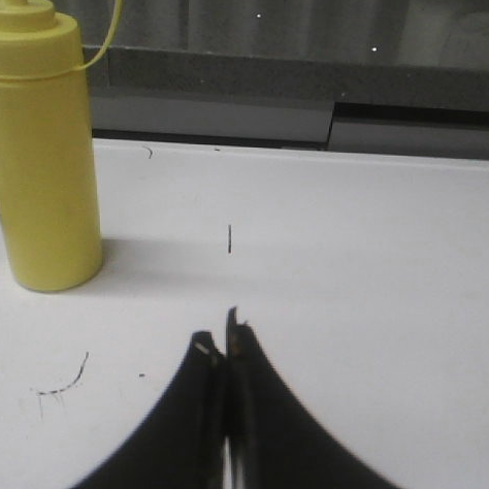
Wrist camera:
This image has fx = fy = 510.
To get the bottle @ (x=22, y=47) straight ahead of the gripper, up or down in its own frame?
The gripper should go up.

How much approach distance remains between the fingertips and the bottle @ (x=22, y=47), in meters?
0.166 meters from the fingertips.

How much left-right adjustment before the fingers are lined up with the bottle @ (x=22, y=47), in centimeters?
Close to 9.8 centimeters to the left.

